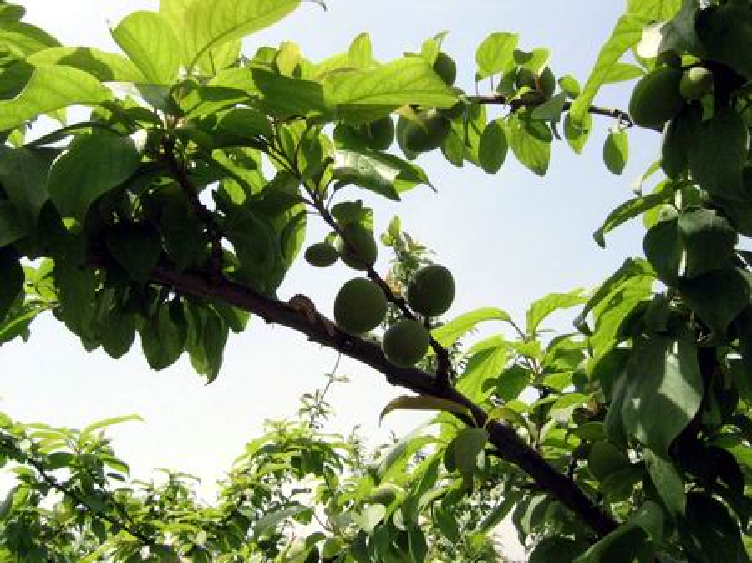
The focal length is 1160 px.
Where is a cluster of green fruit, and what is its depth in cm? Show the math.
Position in the image: (373, 298)
Edges: (318, 243), (430, 338)
Span in pixels = sqrt((430 - 318)**2 + (338 - 243)**2) = 147 px
Physical span ~ 10.1 cm
Depth = focal length * physical span / span in pixels = 1160 * 10.1 / 147 = 79.7 cm
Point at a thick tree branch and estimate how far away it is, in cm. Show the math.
Position in the image: (395, 378)
Edges: (164, 264), (615, 525)
Span in pixels = sqrt((615 - 164)**2 + (525 - 264)**2) = 521 px
Physical span ~ 34.5 cm
Depth = focal length * physical span / span in pixels = 1160 * 34.5 / 521 = 76.8 cm
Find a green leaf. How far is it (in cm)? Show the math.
Position in the image: (388, 89)
Edges: (328, 94), (453, 91)
Span in pixels = sqrt((453 - 328)**2 + (94 - 91)**2) = 125 px
Physical span ~ 7.6 cm
Depth = focal length * physical span / span in pixels = 1160 * 7.6 / 125 = 70.5 cm
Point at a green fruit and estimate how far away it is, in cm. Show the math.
Position in the image: (657, 97)
Edges: (639, 124), (675, 69)
Span in pixels = sqrt((675 - 639)**2 + (124 - 69)**2) = 66 px
Physical span ~ 4.5 cm
Depth = focal length * physical span / span in pixels = 1160 * 4.5 / 66 = 79.1 cm
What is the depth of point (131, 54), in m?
0.678
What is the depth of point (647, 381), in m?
0.735
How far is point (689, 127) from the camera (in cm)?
78.6
